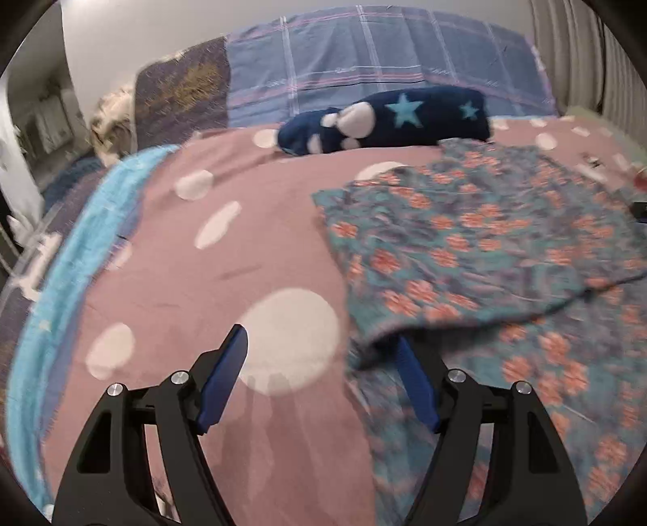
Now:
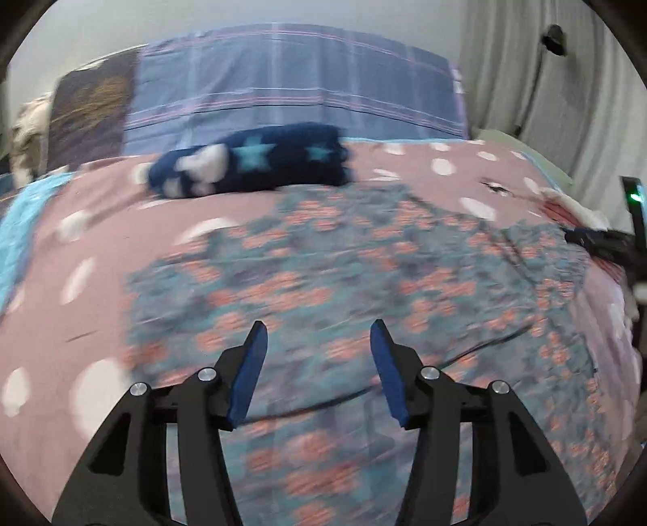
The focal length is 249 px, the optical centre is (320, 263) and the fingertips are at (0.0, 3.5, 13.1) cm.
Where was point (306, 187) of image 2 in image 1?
[462, 140]
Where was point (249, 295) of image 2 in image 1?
[463, 220]
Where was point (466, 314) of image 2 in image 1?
[613, 251]
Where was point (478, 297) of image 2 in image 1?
[616, 240]
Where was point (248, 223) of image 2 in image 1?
[429, 164]
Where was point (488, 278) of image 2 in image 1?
[619, 227]
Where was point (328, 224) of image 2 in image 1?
[496, 170]
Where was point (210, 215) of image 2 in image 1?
[378, 159]
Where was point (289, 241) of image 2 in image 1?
[470, 180]
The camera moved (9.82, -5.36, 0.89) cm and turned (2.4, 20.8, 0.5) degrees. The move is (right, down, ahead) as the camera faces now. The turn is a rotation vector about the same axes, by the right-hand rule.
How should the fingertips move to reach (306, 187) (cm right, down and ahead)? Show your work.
Same point in image 1: (462, 140)
Lens distortion: too large to triangulate
Estimated depth ~ 30.3 cm
Right of the camera ~ -1.8 cm
Down from the camera ~ -9.5 cm
From the fingertips = (right, down, depth) - fingertips = (-1.8, -9.5, 30.3) - (0.0, 3.5, 13.1) = (-1.8, -13.0, 17.2) cm
Would closing now pinch that exact spot? no
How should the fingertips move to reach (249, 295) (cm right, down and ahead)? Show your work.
Same point in image 1: (463, 220)
Lens distortion: too large to triangulate
Estimated depth ~ 20.0 cm
Right of the camera ~ -5.9 cm
Down from the camera ~ 2.7 cm
From the fingertips = (right, down, depth) - fingertips = (-5.9, 2.7, 20.0) - (0.0, 3.5, 13.1) = (-5.9, -0.8, 6.9) cm
Would closing now pinch that exact spot? no
